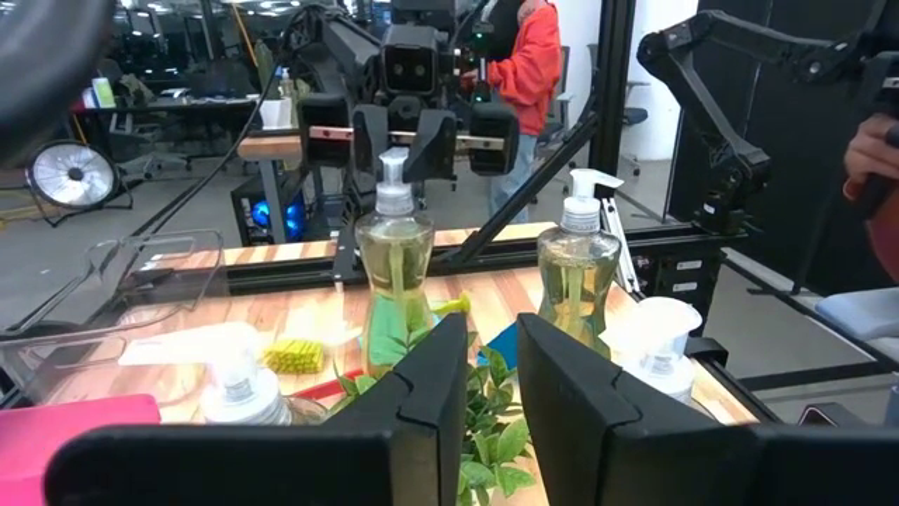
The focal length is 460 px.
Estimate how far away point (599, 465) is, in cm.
6.1
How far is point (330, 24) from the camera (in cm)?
58.9
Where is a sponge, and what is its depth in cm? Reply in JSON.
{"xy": [291, 357], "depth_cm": 52.1}
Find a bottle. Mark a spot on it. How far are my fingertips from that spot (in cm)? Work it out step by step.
Where the fingertips would meet: at (494, 337), depth ≈ 11.0 cm
Bottle: at (579, 252), depth ≈ 34.2 cm
Ahead = object depth - fingertip depth = 34.2 - 11.0 = 23.2 cm
Right of the fingertips ≈ 8.5 cm
Down from the fingertips ≈ -2.3 cm
Distance = √(ahead² + right² + down²) = √(23.2² + 8.5² + (-2.3)²) = 24.8 cm
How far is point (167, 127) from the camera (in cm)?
386.8
